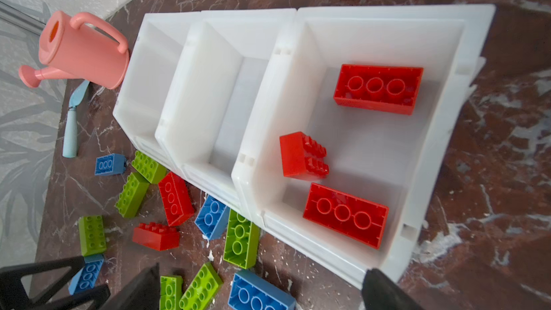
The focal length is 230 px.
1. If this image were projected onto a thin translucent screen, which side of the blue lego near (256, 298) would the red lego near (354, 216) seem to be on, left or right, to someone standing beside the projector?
Right.
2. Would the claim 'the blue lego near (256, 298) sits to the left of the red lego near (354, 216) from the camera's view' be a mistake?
No.
